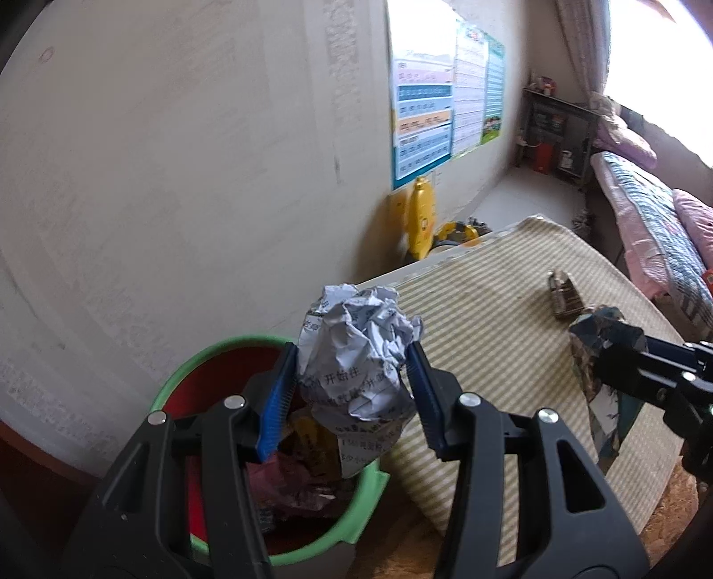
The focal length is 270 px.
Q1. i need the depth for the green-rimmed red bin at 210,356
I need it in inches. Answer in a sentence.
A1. The green-rimmed red bin at 210,356 sits about 10.8 inches away.

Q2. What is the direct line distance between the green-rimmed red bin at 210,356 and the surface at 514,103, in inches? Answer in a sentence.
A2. That's roughly 85.7 inches.

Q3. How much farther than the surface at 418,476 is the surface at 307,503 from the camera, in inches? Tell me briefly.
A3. 2.0 inches.

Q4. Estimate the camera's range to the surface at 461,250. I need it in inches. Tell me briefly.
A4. 16.8 inches or so.

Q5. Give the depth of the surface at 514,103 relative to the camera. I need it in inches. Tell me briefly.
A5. 55.1 inches.

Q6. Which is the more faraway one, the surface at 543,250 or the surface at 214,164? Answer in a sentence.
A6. The surface at 543,250 lies farther out.

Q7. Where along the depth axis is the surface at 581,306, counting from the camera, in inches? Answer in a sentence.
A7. I'd estimate 11.4 inches.

